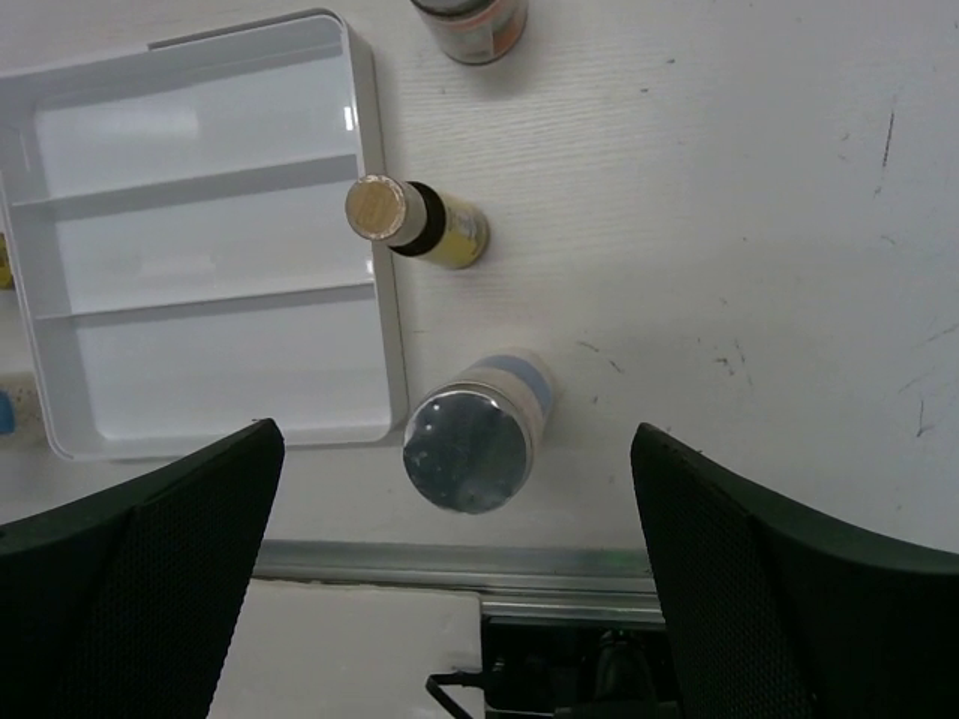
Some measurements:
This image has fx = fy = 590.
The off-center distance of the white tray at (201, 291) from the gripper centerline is twenty centimetres left.
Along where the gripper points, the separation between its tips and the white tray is twenty-three centimetres.
